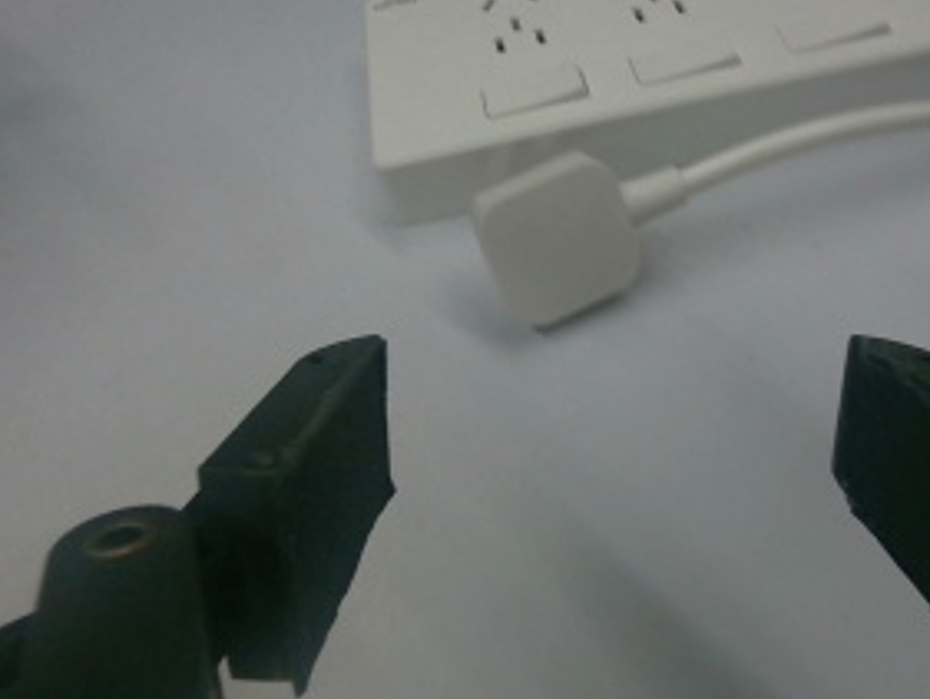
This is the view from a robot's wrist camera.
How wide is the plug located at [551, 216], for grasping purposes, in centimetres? 3.5cm
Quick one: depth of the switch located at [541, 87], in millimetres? 207mm
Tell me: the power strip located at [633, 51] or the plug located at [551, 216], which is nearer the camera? the plug
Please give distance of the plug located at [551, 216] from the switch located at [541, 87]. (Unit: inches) 2.2in
